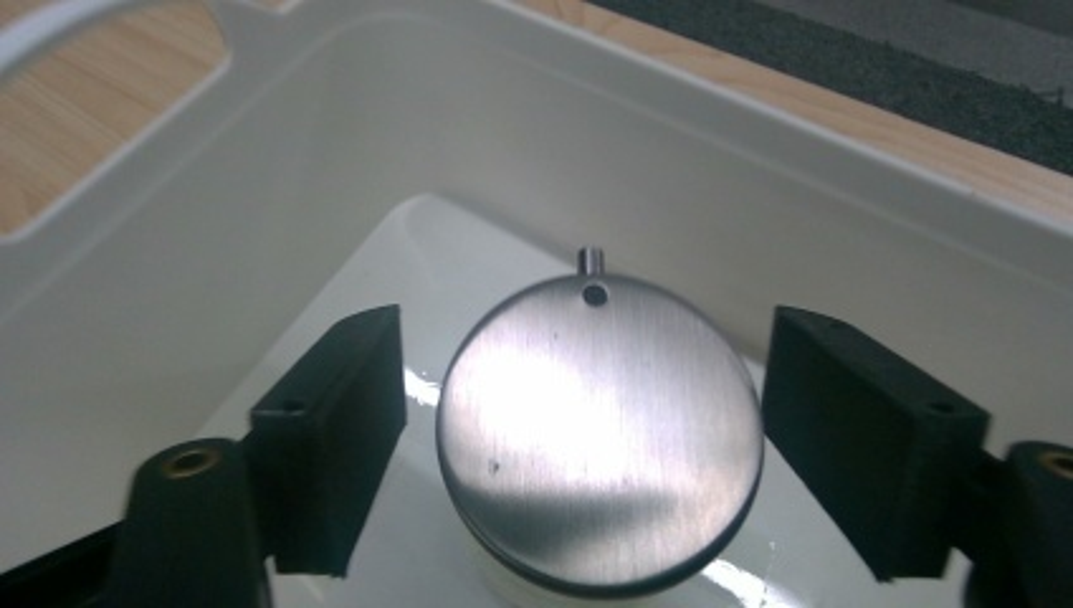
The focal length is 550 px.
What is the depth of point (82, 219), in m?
0.129
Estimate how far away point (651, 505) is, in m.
0.079
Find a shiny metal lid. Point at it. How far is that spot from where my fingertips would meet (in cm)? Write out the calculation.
Where the fingertips would meet: pixel (579, 335), depth ≈ 11.2 cm
Shiny metal lid: pixel (601, 437), depth ≈ 8.4 cm
Ahead = object depth - fingertip depth = 8.4 - 11.2 = -2.8 cm
Right of the fingertips ≈ 0.1 cm
Down from the fingertips ≈ 1.4 cm
Distance = sqrt(ahead^2 + right^2 + down^2) = sqrt((-2.8)^2 + 0.1^2 + 1.4^2) = 3.1 cm
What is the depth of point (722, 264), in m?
0.178
